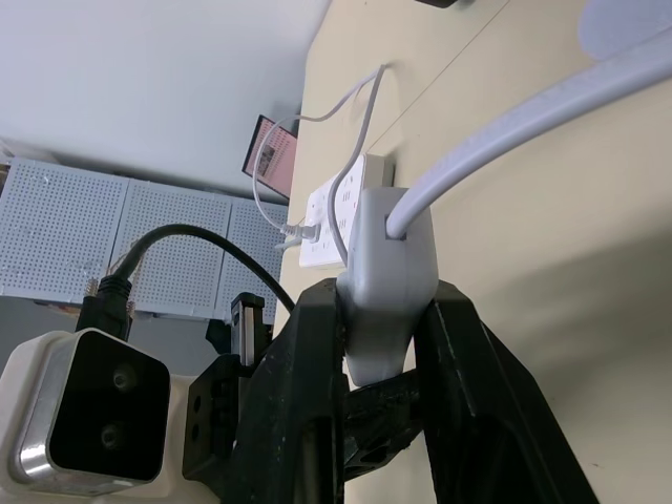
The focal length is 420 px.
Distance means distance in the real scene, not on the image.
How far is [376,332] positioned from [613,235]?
0.378ft

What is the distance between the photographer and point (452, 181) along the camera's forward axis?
65 mm

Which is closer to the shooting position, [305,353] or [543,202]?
[305,353]

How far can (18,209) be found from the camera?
1.091m

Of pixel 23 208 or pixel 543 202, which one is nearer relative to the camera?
pixel 543 202

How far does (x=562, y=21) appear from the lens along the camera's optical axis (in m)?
0.190

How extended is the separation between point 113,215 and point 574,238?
1.221 metres

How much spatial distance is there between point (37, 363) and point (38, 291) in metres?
1.190

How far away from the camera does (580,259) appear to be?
0.159 metres

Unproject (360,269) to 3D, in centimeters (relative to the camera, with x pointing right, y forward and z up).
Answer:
(0.6, 7.6, -0.3)

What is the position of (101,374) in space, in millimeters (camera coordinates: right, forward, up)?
(-69, 124, -37)

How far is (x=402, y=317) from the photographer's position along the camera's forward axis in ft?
0.255

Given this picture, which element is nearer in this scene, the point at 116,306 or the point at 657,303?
the point at 657,303

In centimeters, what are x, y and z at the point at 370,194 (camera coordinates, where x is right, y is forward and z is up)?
(0.8, 8.2, 1.1)

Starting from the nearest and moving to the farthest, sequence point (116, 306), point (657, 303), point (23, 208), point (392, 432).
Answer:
point (392, 432) → point (657, 303) → point (116, 306) → point (23, 208)

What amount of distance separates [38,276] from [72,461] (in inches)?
47.68

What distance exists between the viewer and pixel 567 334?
159mm

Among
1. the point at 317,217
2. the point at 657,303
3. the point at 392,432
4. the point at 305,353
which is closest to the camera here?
the point at 305,353

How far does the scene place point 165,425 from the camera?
141 mm

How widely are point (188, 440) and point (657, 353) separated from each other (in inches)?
6.23

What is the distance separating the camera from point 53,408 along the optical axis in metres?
0.110

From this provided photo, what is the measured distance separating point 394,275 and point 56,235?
1.285 metres

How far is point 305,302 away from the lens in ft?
0.252
